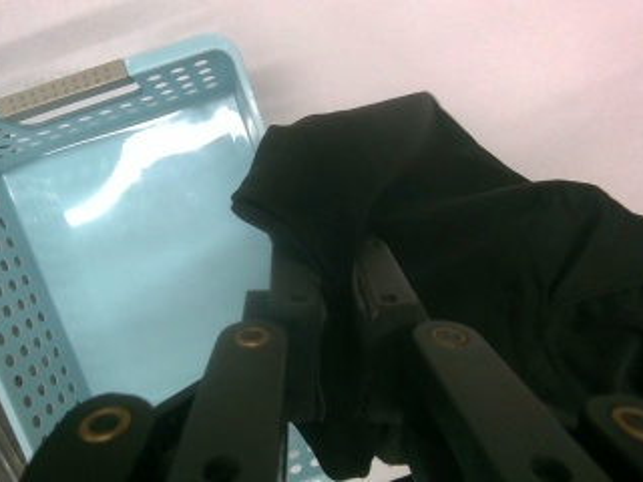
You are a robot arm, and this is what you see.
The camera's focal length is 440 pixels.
- What is the direct line distance between the surface at (121, 199) and the surface at (41, 69), in cm? No need to be exact. Spell it out.
- Eleven centimetres.
- i need the depth for the surface at (11, 175)
Measure in cm. No need to be exact. Spell it out.
- Thirty-one centimetres.
- does the camera sit more than 58 centimetres from the surface at (55, 223)
- No.
- What's the straight distance from the surface at (11, 175) over to the surface at (426, 37), in cm? No need to be exact. Spell it out.
- Thirty-four centimetres.
- Could you figure out which of the surface at (41, 69) and the surface at (579, 153) is farther away?
- The surface at (579, 153).
- For the log: distance between the surface at (579, 153) and the surface at (15, 163), in cm? No need to be exact. Spell it out.
- Forty-five centimetres.
- Find the distance between the surface at (15, 163) and the camera. Measure in cm. No need to be exact. Spell it out.
- Thirty-one centimetres.
